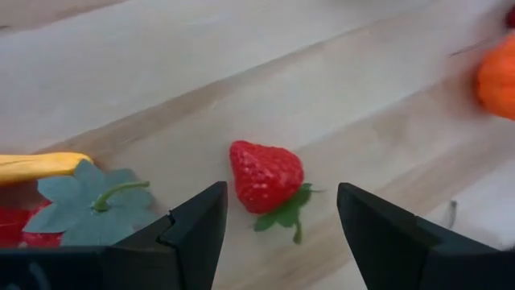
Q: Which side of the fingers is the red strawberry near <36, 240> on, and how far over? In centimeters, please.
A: left by 8.8
